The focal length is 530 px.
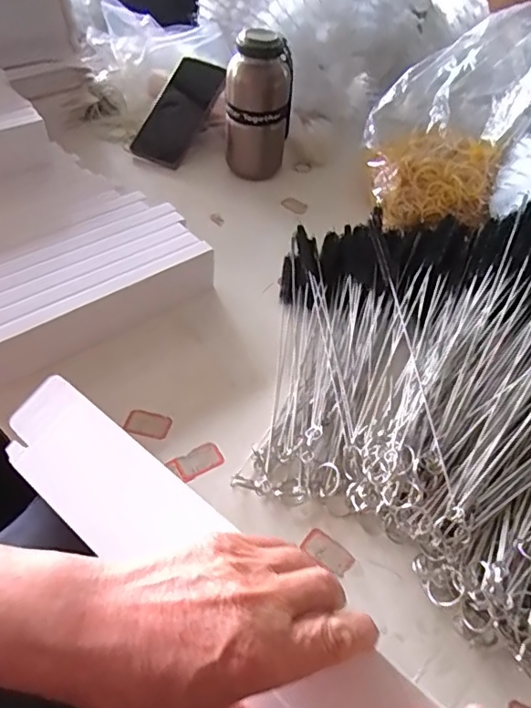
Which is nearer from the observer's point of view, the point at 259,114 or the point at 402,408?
the point at 402,408

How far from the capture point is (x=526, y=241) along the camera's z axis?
472 mm

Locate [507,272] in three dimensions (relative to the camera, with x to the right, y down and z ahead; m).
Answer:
(0.211, -0.071, 0.462)

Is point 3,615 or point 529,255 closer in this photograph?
point 3,615

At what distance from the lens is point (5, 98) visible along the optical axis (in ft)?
2.06

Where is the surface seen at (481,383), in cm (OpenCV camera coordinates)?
(16.8, 2.3, 41.4)

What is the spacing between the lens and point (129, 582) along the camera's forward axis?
0.839 feet

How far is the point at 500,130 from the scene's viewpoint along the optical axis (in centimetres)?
57.0

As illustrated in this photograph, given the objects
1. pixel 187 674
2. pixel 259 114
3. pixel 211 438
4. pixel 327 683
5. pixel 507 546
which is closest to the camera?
pixel 187 674

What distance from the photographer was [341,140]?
0.74 m

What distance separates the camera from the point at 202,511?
1.084 ft

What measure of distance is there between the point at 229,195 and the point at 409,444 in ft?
1.38

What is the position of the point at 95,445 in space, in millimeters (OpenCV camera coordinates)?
(-119, 64, 373)

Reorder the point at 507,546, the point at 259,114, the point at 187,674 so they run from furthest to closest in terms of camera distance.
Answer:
the point at 259,114, the point at 507,546, the point at 187,674

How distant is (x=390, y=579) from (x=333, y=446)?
0.10 m

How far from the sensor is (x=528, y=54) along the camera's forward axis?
55.3 centimetres

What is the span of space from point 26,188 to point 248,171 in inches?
10.40

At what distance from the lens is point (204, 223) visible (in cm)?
62.6

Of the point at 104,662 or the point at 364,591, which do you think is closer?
the point at 104,662

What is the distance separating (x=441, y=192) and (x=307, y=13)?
29.4 centimetres

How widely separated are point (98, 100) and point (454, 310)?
1.916 feet

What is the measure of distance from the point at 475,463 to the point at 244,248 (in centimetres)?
35.2

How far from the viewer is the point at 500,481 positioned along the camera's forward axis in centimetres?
37.2
